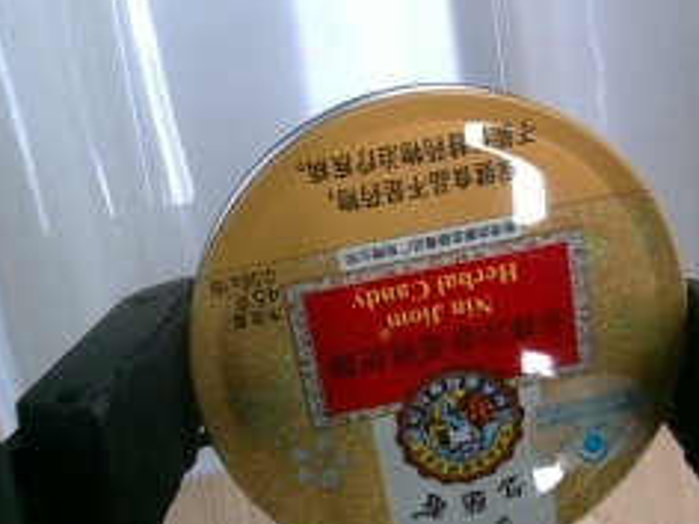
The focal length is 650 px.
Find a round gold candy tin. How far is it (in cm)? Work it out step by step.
Pixel: (439, 306)
Opposite edges: (194, 327), (682, 327)
Apparent size = 682 − 194 = 488 px
True size ≈ 6.7 cm
Depth = focal length × true size ÷ apparent size = 650 × 6.7 ÷ 488 = 8.9 cm
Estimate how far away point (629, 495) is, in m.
0.298
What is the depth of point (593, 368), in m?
0.088
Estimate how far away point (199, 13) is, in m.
0.245
